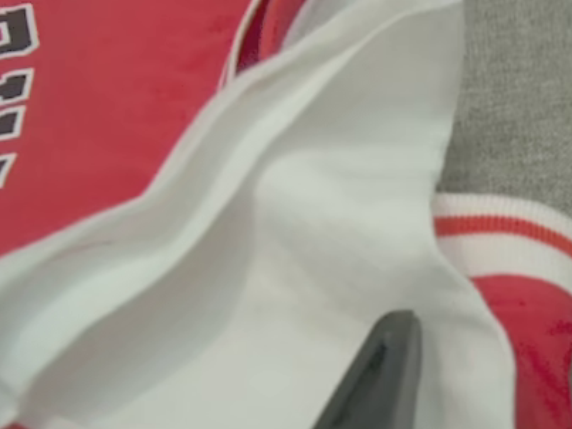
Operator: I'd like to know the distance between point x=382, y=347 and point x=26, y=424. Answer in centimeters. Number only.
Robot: 8.8
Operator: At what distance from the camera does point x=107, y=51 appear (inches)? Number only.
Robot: 8.7
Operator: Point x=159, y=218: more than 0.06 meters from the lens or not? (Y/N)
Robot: Y
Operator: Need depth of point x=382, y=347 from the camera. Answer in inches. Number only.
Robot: 4.0
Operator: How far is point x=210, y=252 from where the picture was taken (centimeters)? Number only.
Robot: 14.5
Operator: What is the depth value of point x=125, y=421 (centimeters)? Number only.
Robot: 14.9
